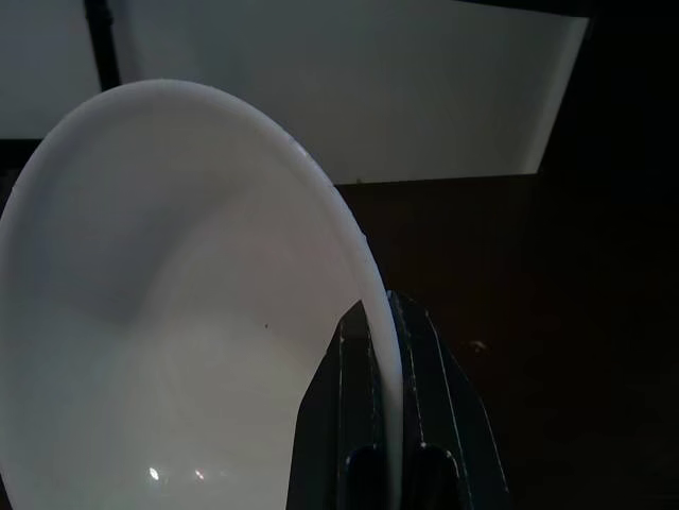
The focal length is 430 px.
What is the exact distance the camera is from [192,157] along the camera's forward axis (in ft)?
0.357

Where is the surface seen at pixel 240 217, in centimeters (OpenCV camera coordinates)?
(-2.9, -1.0, 11.6)

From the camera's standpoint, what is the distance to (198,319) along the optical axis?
13.6cm

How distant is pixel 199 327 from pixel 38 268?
52 millimetres

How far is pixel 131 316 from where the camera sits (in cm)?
14.2

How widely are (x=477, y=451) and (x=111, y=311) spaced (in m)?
0.124

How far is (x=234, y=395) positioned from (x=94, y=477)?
0.050m

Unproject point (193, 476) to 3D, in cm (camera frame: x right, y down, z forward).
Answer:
(-4.7, 6.8, 13.0)

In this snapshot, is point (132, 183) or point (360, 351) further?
point (132, 183)

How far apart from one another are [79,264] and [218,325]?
1.89 inches

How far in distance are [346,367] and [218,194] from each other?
0.210 feet

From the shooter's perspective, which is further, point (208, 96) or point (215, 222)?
point (215, 222)

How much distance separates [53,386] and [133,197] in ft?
0.218

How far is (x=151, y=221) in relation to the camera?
0.425 ft

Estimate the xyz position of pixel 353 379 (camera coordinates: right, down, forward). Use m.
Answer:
(0.001, 0.021, 0.072)

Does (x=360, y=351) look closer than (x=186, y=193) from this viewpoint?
Yes

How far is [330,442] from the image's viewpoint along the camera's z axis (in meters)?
0.065

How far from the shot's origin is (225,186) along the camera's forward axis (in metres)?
0.112

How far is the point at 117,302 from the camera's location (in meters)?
0.140

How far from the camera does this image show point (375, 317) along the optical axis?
7.6 cm

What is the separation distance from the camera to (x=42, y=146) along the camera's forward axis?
11.2 cm
